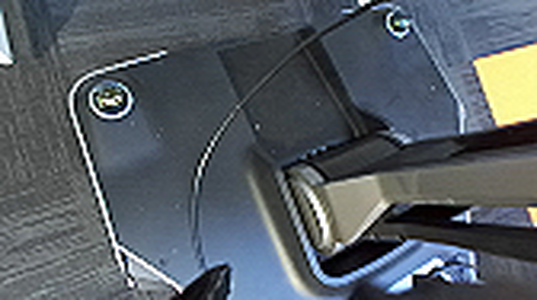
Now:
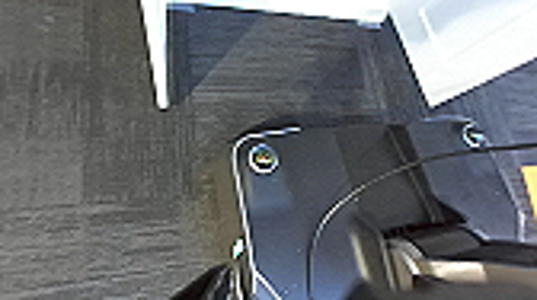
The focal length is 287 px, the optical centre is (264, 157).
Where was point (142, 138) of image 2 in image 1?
[1, 110]
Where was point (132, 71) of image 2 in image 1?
out of view
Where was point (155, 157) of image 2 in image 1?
[24, 130]
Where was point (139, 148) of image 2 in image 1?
[0, 123]
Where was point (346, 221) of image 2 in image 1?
[240, 158]
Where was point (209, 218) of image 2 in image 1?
hidden
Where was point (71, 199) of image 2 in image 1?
out of view
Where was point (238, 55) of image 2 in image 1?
out of view
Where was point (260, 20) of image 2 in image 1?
out of view
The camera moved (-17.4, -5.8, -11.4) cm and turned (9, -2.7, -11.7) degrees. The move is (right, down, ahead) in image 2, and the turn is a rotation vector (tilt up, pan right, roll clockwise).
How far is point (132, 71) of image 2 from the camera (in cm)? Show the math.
Match in image 1: out of view, so can't triangulate
Estimated depth ≈ 76.1 cm
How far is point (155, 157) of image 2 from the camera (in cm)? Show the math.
Match in image 1: (24, 130)
Lens distortion: small
Corrected for the turn = (24, 130) rotated by (-9, 2.7, 11.7) degrees = (55, 131)
Parallax in x = 55 - 155 = -100 px
Pixels from centre = 55 - 264 = -209 px
Depth = (focal length * move right - pixels from centre * move ahead) / parallax = (287 * (-17.4) - (-209) * (-11.4)) / (-100) = (-4993.8 - 2382.6) / (-100) = -7376.4 / (-100) = 73.8 cm
